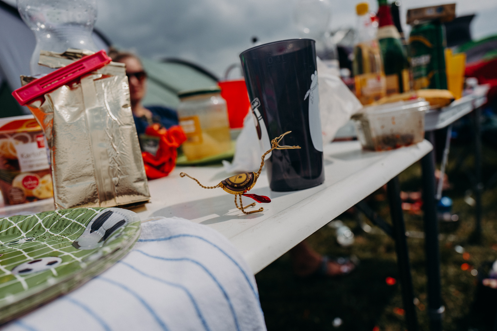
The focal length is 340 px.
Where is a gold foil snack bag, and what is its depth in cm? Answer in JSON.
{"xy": [93, 139], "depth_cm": 34.5}
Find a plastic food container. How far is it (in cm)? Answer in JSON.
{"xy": [391, 125], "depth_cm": 49.7}
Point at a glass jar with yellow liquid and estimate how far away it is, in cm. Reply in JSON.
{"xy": [204, 123], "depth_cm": 60.3}
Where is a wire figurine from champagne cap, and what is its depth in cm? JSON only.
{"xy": [247, 180], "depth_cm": 30.7}
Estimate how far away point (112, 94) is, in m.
0.359
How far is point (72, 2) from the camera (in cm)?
50.4
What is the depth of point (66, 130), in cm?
33.9
